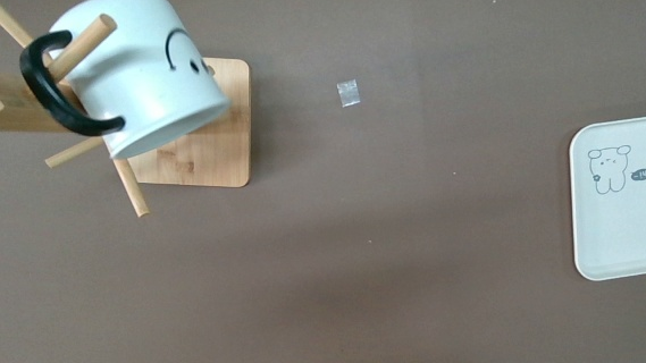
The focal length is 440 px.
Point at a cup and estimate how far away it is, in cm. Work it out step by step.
Location: (148, 90)
Edges: (54, 117), (188, 36)
Apparent size = sqrt((188 - 54)^2 + (117 - 36)^2) = 157 px
Physical size ≈ 10.0 cm
Distance = focal length * physical size / apparent size = 440 * 10.0 / 157 = 28.0 cm
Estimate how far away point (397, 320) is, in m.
0.625
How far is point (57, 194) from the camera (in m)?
0.571
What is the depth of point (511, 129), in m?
0.582
